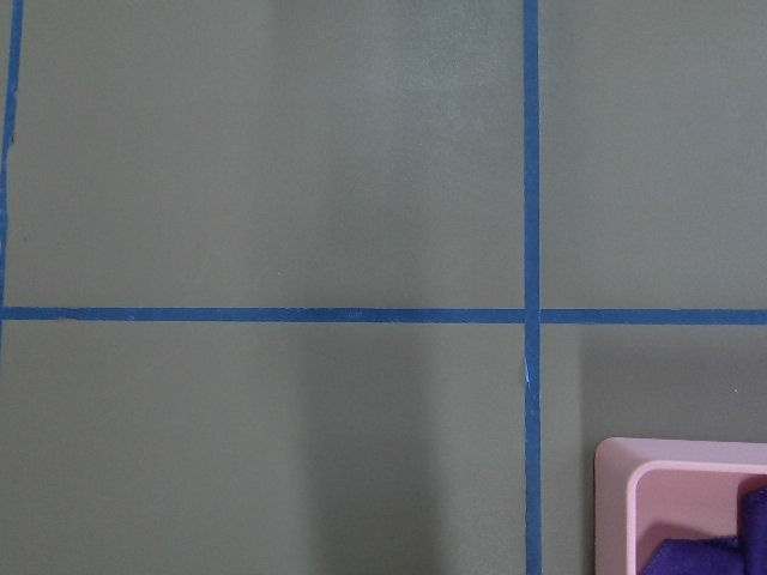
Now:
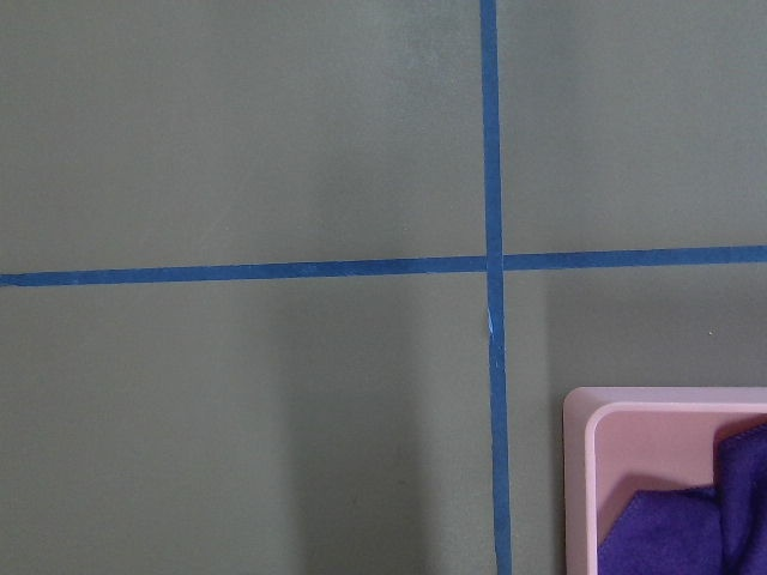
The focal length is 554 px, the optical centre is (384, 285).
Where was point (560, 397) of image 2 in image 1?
[592, 445]
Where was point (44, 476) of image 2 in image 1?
[92, 503]
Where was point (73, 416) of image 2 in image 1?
[123, 446]
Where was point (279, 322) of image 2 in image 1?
[325, 364]
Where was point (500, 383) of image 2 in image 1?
[535, 431]
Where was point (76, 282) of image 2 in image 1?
[132, 318]
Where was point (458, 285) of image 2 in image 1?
[497, 336]
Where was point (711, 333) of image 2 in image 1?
[736, 390]
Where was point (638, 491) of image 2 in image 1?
[666, 540]
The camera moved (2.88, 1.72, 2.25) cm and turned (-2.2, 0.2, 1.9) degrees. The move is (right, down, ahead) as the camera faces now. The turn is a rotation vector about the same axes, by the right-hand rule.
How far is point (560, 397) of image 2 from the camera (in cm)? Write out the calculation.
Match in image 1: (592, 445)
Lens distortion: small
Corrected for the turn = (592, 445) rotated by (2.2, -0.2, -1.9) degrees = (593, 415)
Shift in x = 593 − 560 = 33 px
Pixels from centre = 593 − 384 = 209 px
Depth = (focal length × move right − pixels from centre × move ahead) / shift = (554 × 2.88 − 209 × 2.25) / 33 = (1595.52 − 470.25) / 33 = 1125.27 / 33 = 34.1 cm
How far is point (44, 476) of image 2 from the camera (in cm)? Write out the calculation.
Match in image 1: (92, 503)
Lens distortion: small
Corrected for the turn = (92, 503) rotated by (2.2, -0.2, -1.9) degrees = (101, 489)
Shift in x = 101 − 44 = 57 px
Pixels from centre = 101 − 384 = -283 px
Depth = (focal length × move right − pixels from centre × move ahead) / shift = (554 × 2.88 − (-283) × 2.25) / 57 = (1595.52 − (-636.75)) / 57 = 2232.27 / 57 = 39.2 cm
